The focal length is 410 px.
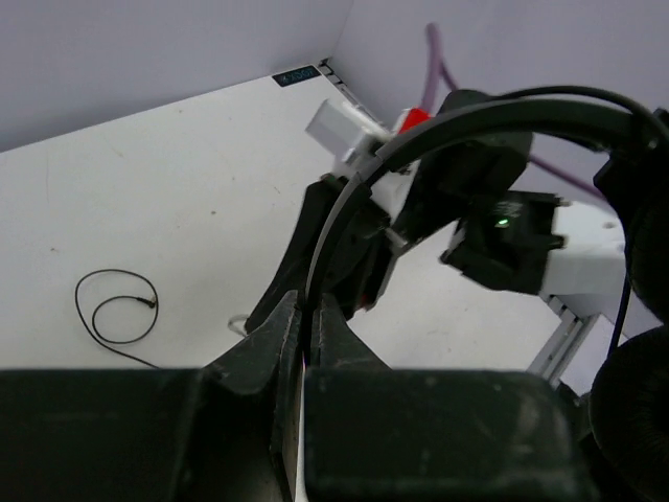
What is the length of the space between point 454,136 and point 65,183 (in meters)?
0.597

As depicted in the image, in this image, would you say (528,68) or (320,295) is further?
(528,68)

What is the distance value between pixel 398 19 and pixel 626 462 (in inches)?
31.26

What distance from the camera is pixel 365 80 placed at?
86.5cm

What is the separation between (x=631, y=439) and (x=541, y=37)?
2.112 feet

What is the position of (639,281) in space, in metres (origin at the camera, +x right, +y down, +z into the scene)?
(0.095, 0.008, 0.123)

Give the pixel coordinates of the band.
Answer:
(460, 119)

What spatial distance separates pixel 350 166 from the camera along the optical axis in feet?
0.821

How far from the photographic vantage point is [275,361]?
0.276 ft

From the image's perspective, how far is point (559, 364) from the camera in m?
0.667

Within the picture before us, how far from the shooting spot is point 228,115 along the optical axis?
2.331 ft

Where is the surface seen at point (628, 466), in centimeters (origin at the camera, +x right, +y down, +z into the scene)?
(10.4, 7.3, 14.0)

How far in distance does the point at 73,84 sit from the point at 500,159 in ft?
1.857

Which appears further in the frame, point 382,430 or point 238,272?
point 238,272

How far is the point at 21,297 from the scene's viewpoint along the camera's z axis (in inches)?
18.55

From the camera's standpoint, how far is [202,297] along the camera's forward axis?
1.770 ft

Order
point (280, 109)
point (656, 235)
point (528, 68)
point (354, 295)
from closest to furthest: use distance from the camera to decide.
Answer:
point (656, 235), point (354, 295), point (528, 68), point (280, 109)

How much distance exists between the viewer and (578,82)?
60.1 centimetres
